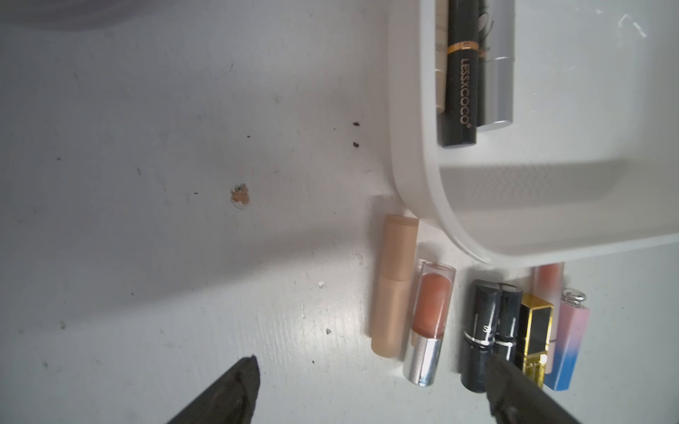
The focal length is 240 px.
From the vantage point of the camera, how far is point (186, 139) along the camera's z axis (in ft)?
0.412

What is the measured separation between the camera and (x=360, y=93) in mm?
144

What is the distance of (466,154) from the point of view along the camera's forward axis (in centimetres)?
16.8

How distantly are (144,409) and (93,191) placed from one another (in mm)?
117

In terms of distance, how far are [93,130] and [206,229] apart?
6.5 centimetres

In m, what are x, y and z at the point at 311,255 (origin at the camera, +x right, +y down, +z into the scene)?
(-0.031, 0.016, 0.150)

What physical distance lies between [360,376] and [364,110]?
0.558ft

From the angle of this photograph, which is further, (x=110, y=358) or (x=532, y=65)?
(x=532, y=65)

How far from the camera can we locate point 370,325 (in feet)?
0.551

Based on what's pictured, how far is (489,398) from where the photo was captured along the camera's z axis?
0.304ft

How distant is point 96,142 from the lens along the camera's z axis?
0.382 ft

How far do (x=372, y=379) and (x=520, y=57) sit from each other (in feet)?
0.793

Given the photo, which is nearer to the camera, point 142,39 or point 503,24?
point 142,39

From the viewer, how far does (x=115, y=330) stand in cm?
12.9

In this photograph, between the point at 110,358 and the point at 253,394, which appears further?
the point at 110,358

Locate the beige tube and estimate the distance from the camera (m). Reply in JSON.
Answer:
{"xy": [392, 286], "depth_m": 0.150}

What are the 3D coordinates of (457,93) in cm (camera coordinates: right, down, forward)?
(6.0, -7.8, 14.7)

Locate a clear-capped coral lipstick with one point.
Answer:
(428, 323)

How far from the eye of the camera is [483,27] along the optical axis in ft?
0.471
